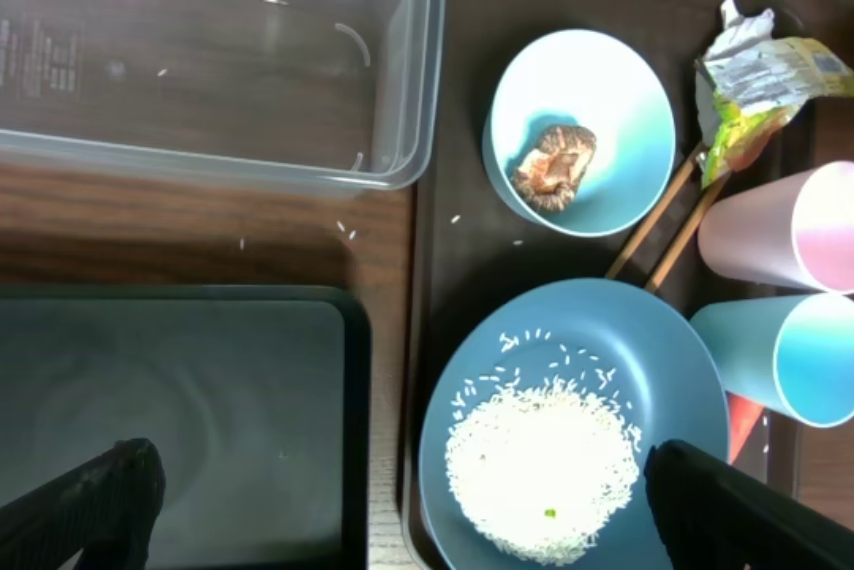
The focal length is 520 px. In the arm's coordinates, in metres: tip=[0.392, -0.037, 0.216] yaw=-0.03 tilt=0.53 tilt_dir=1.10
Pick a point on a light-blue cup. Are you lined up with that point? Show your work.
Light-blue cup: pixel (793, 347)
Spot straight below the gripper: (316, 348)
Gap right in the picture ≈ 0.299 m
Gap up in the picture ≈ 0.003 m
Picture right, in the arm's axes = (cos(yaw), sin(yaw)) = (cos(-0.03), sin(-0.03)) = (1.000, -0.030)
Picture up, in the arm's axes = (-sin(yaw), cos(yaw)) = (0.030, 1.000)
Move = gap right × picture right + gap up × picture up = 0.299 × (1.000, -0.030) + 0.003 × (0.030, 1.000) = (0.299, -0.006) m
Target = tip + move = (0.392, -0.037) + (0.299, -0.006) = (0.691, -0.043) m
Length of the move = √(0.299² + (-0.006)²) = 0.299 m
Lined up (within 0.02 m)? 0.299 ≥ 0.02, so no
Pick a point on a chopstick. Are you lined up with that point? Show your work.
Chopstick: pixel (683, 173)
Spot straight below the gripper: (316, 348)
Gap right in the picture ≈ 0.252 m
Gap up in the picture ≈ 0.122 m
Picture right, in the arm's axes = (cos(yaw), sin(yaw)) = (cos(-0.03), sin(-0.03)) = (1.000, -0.030)
Picture up, in the arm's axes = (-sin(yaw), cos(yaw)) = (0.030, 1.000)
Move = gap right × picture right + gap up × picture up = 0.252 × (1.000, -0.030) + 0.122 × (0.030, 1.000) = (0.256, 0.114) m
Target = tip + move = (0.392, -0.037) + (0.256, 0.114) = (0.648, 0.077) m
Length of the move = √(0.256² + 0.114²) = 0.280 m
Lined up (within 0.02 m)? 0.280 ≥ 0.02, so no
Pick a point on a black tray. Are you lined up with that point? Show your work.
Black tray: pixel (51, 371)
Spot straight below the gripper: (316, 348)
Gap right in the picture ≈ -0.143 m
Gap up in the picture ≈ -0.011 m
Picture right, in the arm's axes = (cos(yaw), sin(yaw)) = (cos(-0.03), sin(-0.03)) = (1.000, -0.030)
Picture up, in the arm's axes = (-sin(yaw), cos(yaw)) = (0.030, 1.000)
Move = gap right × picture right + gap up × picture up = -0.143 × (1.000, -0.030) + (-0.011) × (0.030, 1.000) = (-0.143, -0.007) m
Target = tip + move = (0.392, -0.037) + (-0.143, -0.007) = (0.249, -0.044) m
Length of the move = √((-0.143)² + (-0.007)²) = 0.143 m
Lined up (within 0.02 m)? 0.143 ≥ 0.02, so no
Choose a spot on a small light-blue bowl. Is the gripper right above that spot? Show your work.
Small light-blue bowl: pixel (579, 79)
Spot straight below the gripper: (316, 348)
Gap right in the picture ≈ 0.160 m
Gap up in the picture ≈ 0.171 m
Picture right, in the arm's axes = (cos(yaw), sin(yaw)) = (cos(-0.03), sin(-0.03)) = (1.000, -0.030)
Picture up, in the arm's axes = (-sin(yaw), cos(yaw)) = (0.030, 1.000)
Move = gap right × picture right + gap up × picture up = 0.160 × (1.000, -0.030) + 0.171 × (0.030, 1.000) = (0.165, 0.166) m
Target = tip + move = (0.392, -0.037) + (0.165, 0.166) = (0.557, 0.129) m
Length of the move = √(0.165² + 0.166²) = 0.234 m
Lined up (within 0.02 m)? 0.234 ≥ 0.02, so no
